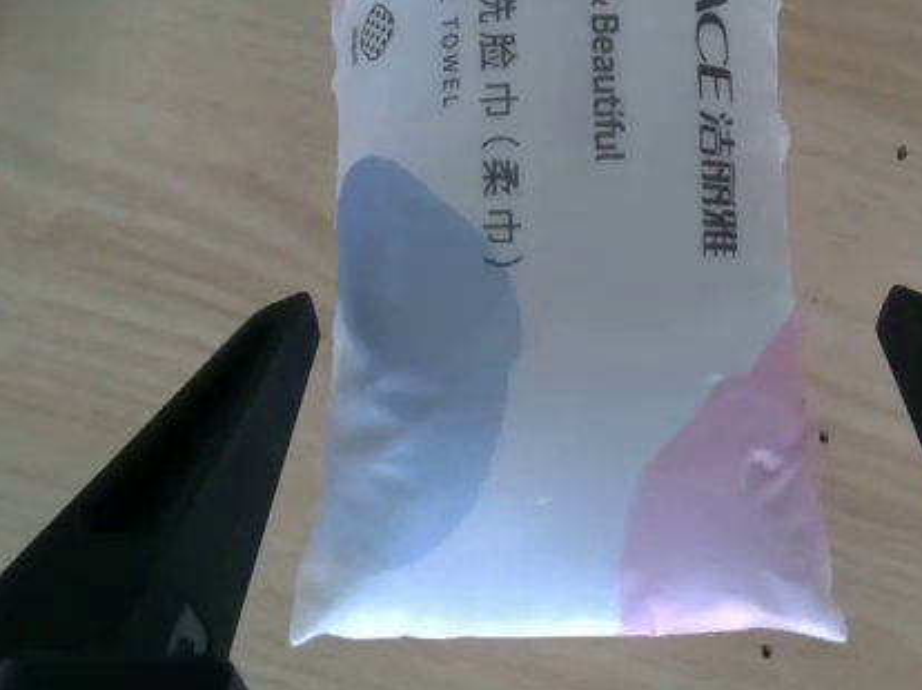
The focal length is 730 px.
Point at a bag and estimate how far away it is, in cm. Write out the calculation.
Location: (575, 481)
Endpoints: (339, 294), (788, 291)
Size in pixels = √((788 − 339)² + (294 − 291)²) = 449 px
True size ≈ 7.8 cm
Depth = focal length × true size ÷ size in pixels = 730 × 7.8 ÷ 449 = 12.7 cm
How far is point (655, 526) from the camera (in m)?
0.123
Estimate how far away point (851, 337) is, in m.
0.217
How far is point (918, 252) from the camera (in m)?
0.218
